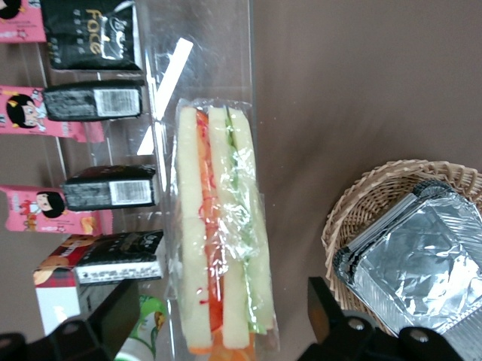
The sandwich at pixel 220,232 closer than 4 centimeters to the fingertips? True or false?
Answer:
True
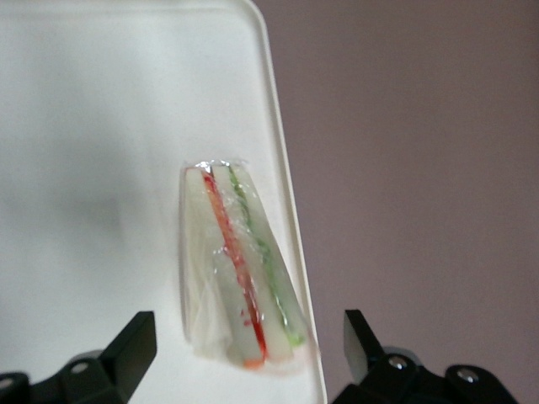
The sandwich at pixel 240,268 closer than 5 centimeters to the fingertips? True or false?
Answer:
False
